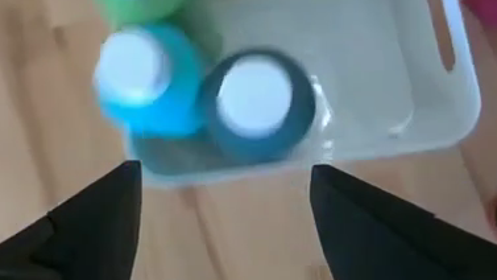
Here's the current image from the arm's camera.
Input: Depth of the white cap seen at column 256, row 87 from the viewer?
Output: 15.8 centimetres.
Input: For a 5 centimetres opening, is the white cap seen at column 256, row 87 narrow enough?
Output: Yep.
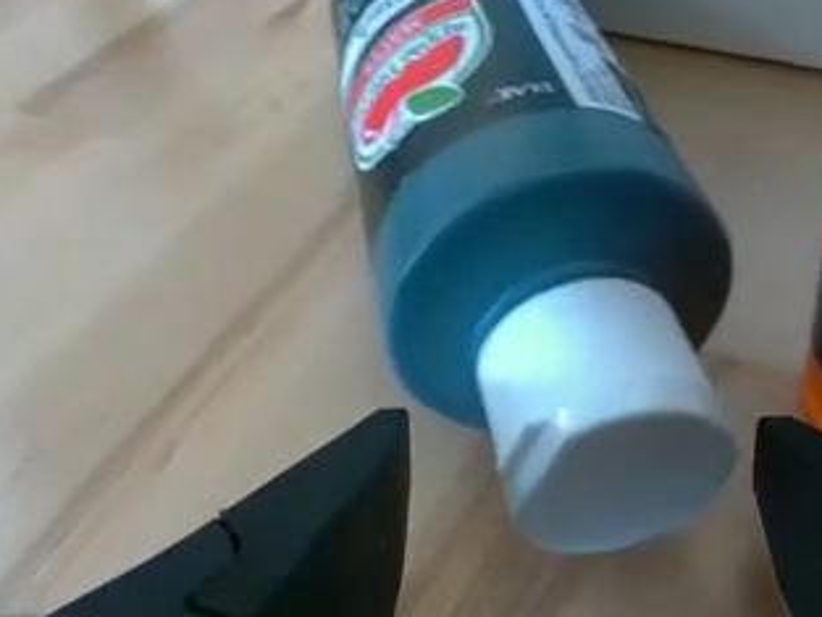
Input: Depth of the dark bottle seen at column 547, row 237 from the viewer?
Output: 10.1 centimetres.
